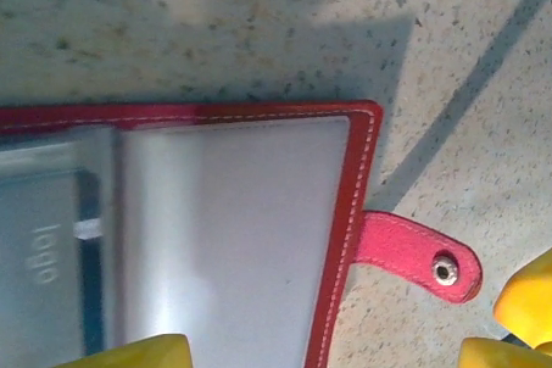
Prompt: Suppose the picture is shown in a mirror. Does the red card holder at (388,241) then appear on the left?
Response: Yes

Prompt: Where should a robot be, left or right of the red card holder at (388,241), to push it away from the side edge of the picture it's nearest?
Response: Right

